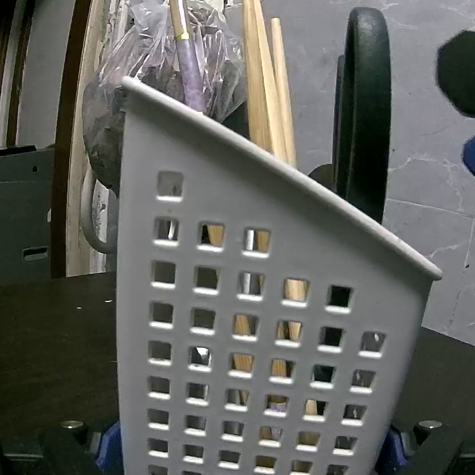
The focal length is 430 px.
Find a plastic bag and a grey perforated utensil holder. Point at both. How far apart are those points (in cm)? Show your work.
Plastic bag: pixel (143, 54), depth ≈ 44.6 cm
Grey perforated utensil holder: pixel (270, 310), depth ≈ 9.4 cm
Offset across the image ≈ 32.9 cm
Depth offset = 44.6 - 9.4 = 35.2 cm
Distance = √(offset across the image² + depth offset²) = √(32.9² + 35.2²) = 48.2 cm
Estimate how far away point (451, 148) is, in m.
0.435
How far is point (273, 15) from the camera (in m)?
0.560
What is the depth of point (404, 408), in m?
0.307
